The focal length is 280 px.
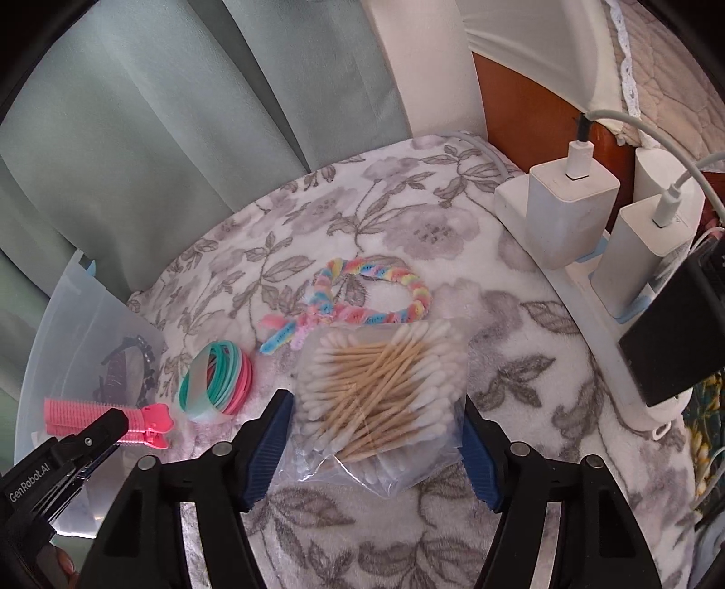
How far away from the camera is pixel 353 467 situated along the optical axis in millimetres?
98

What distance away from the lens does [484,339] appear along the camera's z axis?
0.149 metres

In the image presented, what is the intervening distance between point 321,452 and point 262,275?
201mm

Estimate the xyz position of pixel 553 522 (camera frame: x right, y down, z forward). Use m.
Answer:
(0.092, 0.100, 0.086)

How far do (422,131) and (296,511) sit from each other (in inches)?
15.74

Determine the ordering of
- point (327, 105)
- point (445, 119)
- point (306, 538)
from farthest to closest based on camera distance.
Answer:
point (445, 119)
point (327, 105)
point (306, 538)

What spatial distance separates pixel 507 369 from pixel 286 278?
0.190m

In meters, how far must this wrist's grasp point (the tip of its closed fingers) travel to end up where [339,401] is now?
0.026

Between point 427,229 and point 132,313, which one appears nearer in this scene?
point 427,229

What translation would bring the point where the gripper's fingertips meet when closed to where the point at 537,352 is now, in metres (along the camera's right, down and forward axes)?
(0.093, -0.018, 0.004)

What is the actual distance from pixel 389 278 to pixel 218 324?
17.5cm

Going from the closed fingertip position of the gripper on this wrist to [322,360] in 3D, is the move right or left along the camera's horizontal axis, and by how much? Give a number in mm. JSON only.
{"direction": "left", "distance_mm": 20}

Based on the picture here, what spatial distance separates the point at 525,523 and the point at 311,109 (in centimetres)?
34.0

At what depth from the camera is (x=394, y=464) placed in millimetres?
97

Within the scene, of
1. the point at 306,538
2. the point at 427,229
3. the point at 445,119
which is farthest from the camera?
the point at 445,119

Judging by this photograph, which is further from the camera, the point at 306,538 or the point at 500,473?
the point at 306,538

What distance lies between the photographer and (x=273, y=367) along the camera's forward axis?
0.645 ft

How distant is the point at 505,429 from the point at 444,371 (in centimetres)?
5.8

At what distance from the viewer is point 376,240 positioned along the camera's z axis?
0.219m

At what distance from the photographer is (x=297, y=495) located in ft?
0.468

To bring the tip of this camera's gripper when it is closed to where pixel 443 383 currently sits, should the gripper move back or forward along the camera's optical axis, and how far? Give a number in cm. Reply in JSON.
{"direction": "back", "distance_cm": 2.8}

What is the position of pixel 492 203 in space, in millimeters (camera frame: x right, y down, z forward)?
(101, -93, 196)

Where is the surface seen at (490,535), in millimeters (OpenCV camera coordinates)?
(61, 107, 97)

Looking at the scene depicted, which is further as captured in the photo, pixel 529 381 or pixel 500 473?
pixel 529 381

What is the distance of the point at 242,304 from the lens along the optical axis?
0.247 metres

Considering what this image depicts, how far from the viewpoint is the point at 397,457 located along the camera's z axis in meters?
0.097

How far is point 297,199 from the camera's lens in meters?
0.305
